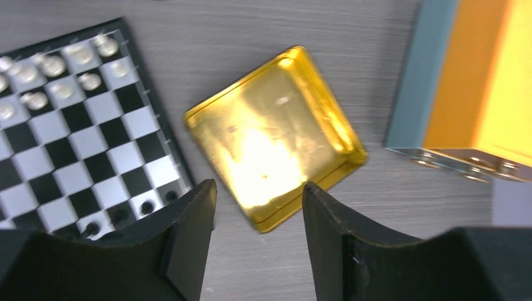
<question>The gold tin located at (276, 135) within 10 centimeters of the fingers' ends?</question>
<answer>no</answer>
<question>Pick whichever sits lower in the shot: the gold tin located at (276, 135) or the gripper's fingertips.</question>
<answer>the gripper's fingertips</answer>
